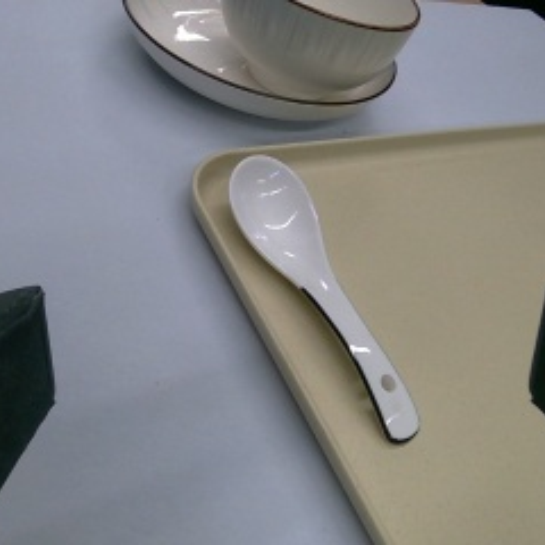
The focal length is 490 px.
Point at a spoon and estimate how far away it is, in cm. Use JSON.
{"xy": [273, 210], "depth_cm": 22.3}
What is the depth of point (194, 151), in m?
0.26
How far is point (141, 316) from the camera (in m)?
0.18
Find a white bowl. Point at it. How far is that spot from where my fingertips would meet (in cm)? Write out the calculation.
Where the fingertips would meet: at (283, 300), depth ≈ 11.2 cm
White bowl: at (316, 46), depth ≈ 24.8 cm
Forward = object depth - fingertip depth = 24.8 - 11.2 = 13.6 cm
Right of the fingertips ≈ 3.0 cm
Down from the fingertips ≈ -12.1 cm
Total distance = sqrt(forward^2 + right^2 + down^2) = sqrt(13.6^2 + 3.0^2 + (-12.1)^2) = 18.4 cm
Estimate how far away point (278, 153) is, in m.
0.26
